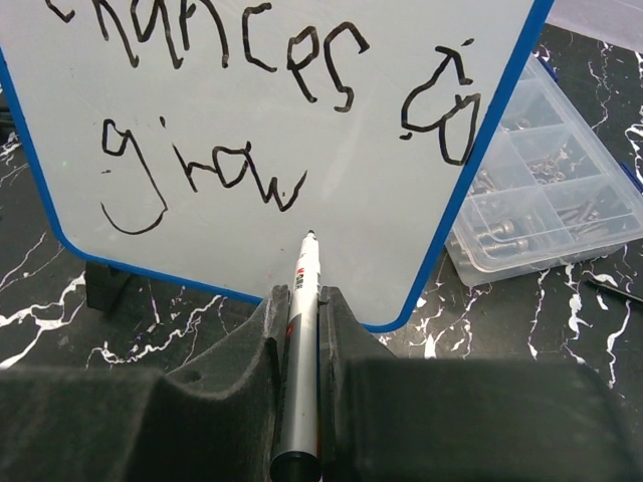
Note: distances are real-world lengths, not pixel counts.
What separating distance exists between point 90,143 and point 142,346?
0.405 feet

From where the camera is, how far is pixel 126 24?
6.42 inches

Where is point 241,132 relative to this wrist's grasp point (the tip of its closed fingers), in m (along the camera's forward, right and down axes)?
(0.036, -0.028, -0.065)

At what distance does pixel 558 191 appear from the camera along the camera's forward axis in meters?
0.296

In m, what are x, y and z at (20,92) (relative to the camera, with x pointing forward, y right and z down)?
(0.189, -0.130, -0.064)

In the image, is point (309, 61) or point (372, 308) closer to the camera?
point (309, 61)

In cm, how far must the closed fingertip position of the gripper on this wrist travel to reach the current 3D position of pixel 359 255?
7.4

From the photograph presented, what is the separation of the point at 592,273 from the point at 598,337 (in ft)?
0.163

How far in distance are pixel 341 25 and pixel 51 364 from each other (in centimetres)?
24.1

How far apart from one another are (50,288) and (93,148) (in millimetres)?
122

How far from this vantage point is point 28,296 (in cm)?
27.2

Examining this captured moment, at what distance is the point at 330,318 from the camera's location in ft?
0.356

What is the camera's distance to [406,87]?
0.519ft

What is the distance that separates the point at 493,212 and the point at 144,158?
212 millimetres

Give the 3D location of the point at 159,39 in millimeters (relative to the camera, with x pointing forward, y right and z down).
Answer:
(164, -61, -75)

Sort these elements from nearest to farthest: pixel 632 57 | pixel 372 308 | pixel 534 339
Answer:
pixel 372 308, pixel 534 339, pixel 632 57

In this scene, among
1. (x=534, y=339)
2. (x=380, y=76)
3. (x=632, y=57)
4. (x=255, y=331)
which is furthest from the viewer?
(x=632, y=57)

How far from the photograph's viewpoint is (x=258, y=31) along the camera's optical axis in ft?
0.505

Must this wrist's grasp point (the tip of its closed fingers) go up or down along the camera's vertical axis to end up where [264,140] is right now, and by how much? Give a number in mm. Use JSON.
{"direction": "up", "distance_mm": 62}

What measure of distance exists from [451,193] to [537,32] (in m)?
0.068

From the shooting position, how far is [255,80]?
168 millimetres

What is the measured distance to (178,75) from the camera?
0.172m

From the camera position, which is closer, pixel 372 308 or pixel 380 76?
pixel 380 76

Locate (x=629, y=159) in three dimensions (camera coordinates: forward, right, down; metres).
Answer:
(0.374, 0.270, -0.072)

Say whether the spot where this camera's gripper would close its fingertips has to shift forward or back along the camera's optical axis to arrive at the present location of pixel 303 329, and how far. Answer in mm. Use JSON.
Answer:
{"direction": "back", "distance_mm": 37}

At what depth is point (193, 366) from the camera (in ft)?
0.265

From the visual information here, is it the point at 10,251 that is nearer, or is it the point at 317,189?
the point at 317,189
